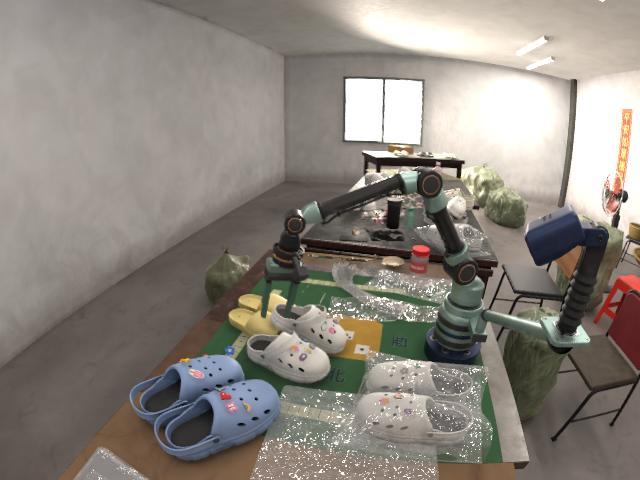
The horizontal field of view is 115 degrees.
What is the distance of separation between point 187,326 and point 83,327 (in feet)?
3.06

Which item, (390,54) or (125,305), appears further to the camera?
(390,54)

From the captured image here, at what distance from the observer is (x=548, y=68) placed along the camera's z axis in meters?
4.49

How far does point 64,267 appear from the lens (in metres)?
2.08

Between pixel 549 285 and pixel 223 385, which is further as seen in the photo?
pixel 549 285

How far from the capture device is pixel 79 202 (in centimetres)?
219.5

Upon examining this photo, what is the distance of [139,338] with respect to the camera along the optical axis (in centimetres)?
198.9

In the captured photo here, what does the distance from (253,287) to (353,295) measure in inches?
16.01

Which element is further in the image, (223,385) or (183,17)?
(183,17)

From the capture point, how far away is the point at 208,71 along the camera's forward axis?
3779mm

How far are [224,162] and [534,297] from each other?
170.37 inches

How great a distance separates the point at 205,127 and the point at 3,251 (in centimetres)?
304.9

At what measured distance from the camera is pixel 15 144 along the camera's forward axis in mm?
1481

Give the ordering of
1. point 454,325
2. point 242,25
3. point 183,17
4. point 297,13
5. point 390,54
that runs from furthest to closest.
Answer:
point 390,54
point 242,25
point 297,13
point 183,17
point 454,325

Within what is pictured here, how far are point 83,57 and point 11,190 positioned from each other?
1277 millimetres

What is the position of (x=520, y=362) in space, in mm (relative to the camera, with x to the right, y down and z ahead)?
(964, 589, 1249)

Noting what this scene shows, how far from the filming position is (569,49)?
10.135 feet

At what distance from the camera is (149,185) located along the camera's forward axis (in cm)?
308.6

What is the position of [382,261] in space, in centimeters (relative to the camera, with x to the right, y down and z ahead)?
(29.9, 10.3, 150.7)

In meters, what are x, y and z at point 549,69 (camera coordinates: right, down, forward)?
(4.548, -3.379, 4.542)

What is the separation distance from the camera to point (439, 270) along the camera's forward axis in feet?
4.63

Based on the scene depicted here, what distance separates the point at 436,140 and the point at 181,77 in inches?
199.27

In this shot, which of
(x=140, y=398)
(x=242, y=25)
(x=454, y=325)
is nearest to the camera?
(x=140, y=398)
